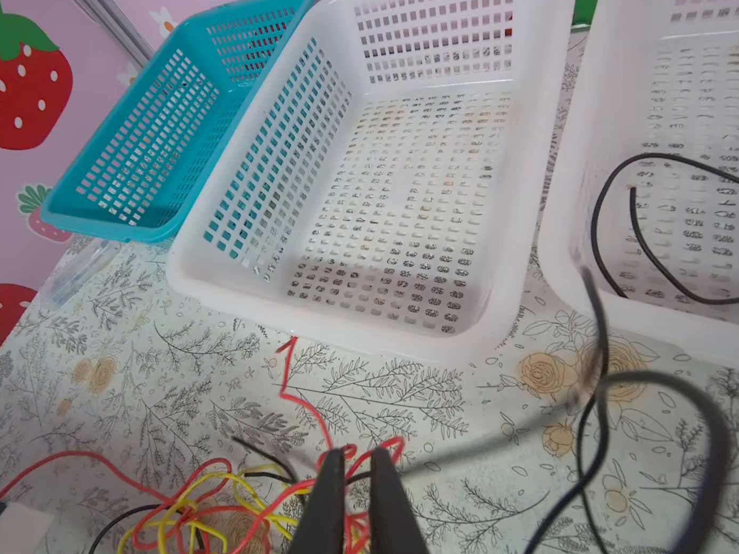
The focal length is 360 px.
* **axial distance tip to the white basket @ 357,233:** 0.273 m.
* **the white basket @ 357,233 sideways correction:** 0.005 m right.
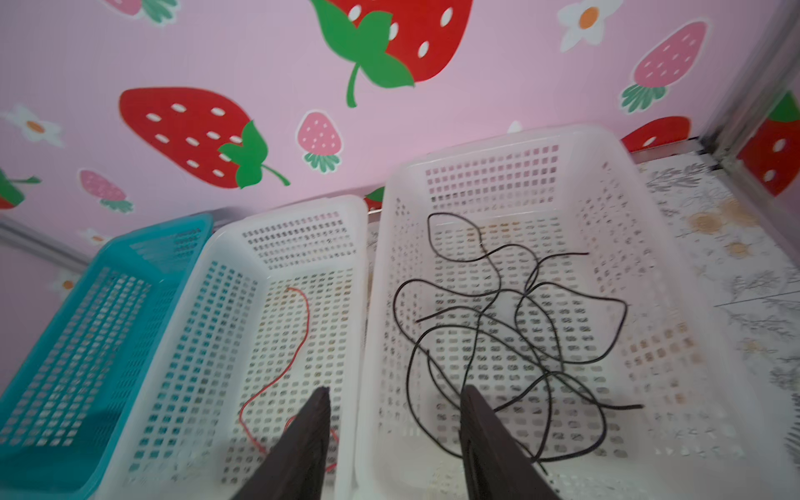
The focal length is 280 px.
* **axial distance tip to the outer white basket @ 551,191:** 0.301 m.
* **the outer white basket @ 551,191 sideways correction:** 0.214 m right.
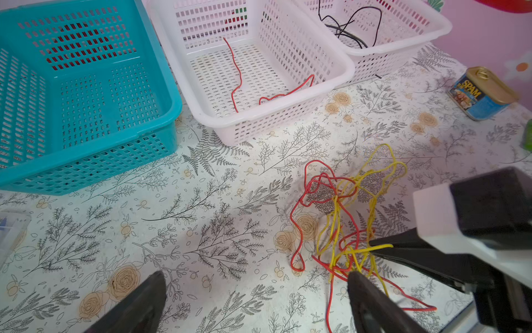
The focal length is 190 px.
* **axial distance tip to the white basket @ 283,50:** 0.422 m.
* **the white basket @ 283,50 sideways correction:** 0.062 m right.
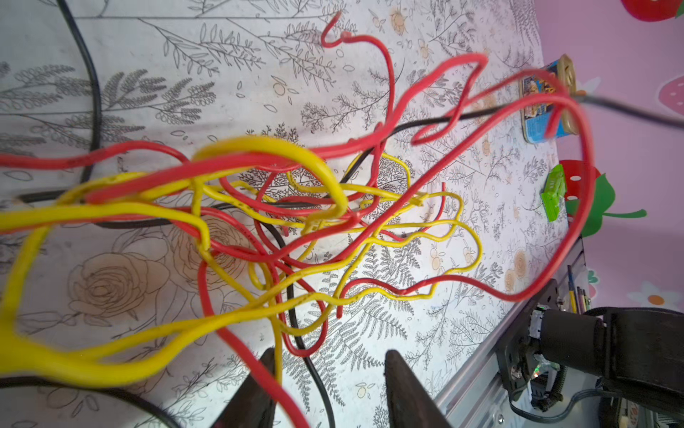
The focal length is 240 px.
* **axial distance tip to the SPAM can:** 0.312 m.
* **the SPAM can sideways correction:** 0.300 m right.
